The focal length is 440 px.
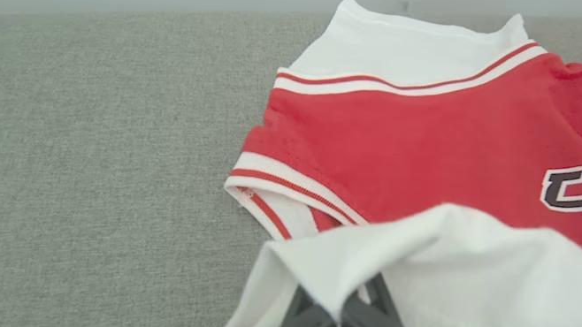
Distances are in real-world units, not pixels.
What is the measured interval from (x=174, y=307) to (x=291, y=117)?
103 mm

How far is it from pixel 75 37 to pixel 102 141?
0.104 m

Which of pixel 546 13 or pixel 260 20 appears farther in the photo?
pixel 546 13

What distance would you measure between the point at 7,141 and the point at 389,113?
0.187 meters

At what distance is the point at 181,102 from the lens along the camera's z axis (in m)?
0.240

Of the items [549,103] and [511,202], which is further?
[549,103]

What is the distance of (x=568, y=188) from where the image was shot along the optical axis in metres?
0.184

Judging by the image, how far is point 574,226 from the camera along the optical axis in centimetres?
17.5

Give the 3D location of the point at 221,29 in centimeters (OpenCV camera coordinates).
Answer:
(-4.5, -8.7, 29.9)

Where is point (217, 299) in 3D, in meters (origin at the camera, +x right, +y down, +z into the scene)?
(-0.029, 0.053, 0.169)

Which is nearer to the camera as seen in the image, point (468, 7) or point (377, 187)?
point (377, 187)

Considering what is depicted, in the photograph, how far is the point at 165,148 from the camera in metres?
0.218

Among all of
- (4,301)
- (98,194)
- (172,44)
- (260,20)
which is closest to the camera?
(4,301)

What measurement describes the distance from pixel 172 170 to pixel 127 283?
0.189ft

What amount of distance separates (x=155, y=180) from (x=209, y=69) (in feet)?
0.274

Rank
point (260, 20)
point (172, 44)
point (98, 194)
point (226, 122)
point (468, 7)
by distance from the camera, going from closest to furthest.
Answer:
1. point (98, 194)
2. point (226, 122)
3. point (172, 44)
4. point (260, 20)
5. point (468, 7)

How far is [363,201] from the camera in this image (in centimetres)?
18.5

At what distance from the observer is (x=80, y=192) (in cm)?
20.3

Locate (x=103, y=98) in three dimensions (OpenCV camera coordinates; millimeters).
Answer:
(-99, -34, 244)

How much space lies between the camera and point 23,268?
17.9 centimetres

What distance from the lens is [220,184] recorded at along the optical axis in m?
0.203

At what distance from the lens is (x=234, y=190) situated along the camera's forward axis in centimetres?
19.7

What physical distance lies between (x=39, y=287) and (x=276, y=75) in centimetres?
15.6
